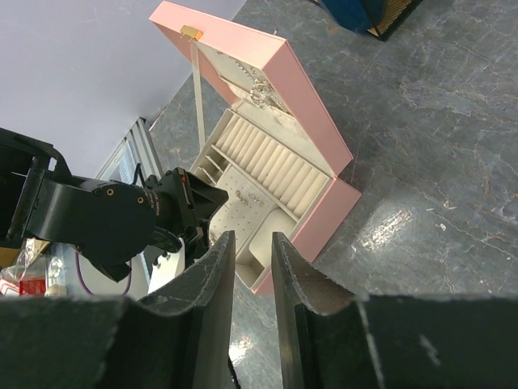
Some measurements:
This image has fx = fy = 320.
Consider the box at pixel <276, 151>. Is the gold clasp at pixel <189, 32> to its right or its left in the image?

Left.

Tell me whether the box at pixel <276, 151> needs to go down or up in the image to reach the gold clasp at pixel <189, 32>.

Up.

Imagine the robot picked up the gold clasp at pixel <189, 32> and placed it at the box at pixel <276, 151>. Would it have moved the object closer to the camera or farther from the camera?

Farther.

